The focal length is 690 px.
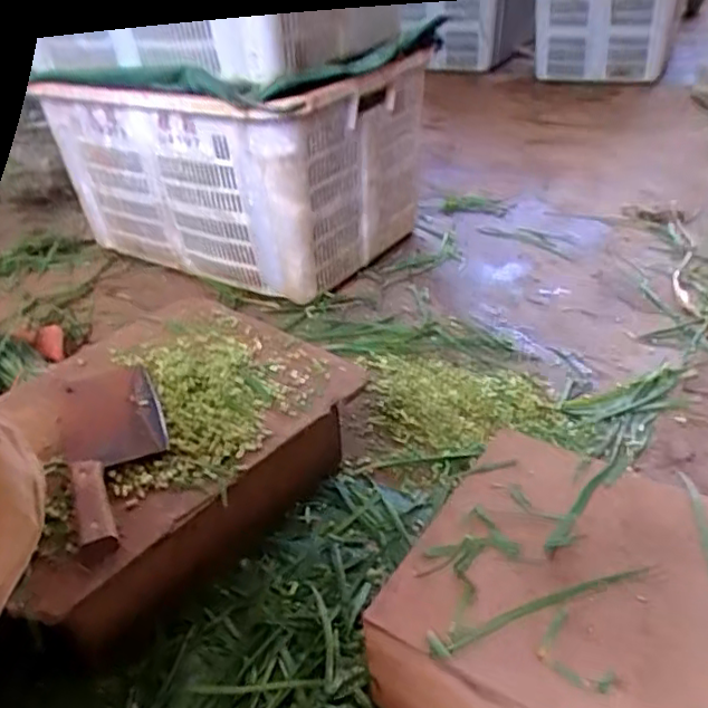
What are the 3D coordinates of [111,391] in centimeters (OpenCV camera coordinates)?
(-27.9, 4.3, 79.4)

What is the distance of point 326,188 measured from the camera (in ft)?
4.018

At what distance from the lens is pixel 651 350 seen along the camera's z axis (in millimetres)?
1033

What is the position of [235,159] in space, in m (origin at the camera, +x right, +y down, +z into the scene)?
(-0.191, -0.313, 1.111)

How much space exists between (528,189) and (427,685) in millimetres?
1261

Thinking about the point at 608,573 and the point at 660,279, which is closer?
the point at 608,573

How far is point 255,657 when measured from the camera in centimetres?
66.6

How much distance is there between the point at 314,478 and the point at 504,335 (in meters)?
0.417

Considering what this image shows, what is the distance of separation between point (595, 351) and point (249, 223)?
0.605 meters

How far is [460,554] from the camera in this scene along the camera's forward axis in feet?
1.931

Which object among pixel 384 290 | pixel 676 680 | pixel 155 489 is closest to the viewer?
pixel 676 680

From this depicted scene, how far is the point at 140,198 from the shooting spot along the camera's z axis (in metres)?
1.344

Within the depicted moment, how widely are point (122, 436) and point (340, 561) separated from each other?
0.875ft

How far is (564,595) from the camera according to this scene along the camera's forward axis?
0.550 meters

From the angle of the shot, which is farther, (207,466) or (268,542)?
(268,542)

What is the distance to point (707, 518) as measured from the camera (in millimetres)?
608

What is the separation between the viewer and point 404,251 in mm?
1420

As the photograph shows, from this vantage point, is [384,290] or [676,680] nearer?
[676,680]

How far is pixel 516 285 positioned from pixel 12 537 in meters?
0.947

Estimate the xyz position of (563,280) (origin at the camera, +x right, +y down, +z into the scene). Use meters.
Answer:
(0.371, -0.129, 1.225)

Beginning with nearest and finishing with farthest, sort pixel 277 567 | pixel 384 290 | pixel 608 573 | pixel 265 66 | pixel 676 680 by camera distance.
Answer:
pixel 676 680 → pixel 608 573 → pixel 277 567 → pixel 265 66 → pixel 384 290

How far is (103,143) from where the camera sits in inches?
51.83

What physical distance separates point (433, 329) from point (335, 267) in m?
0.243
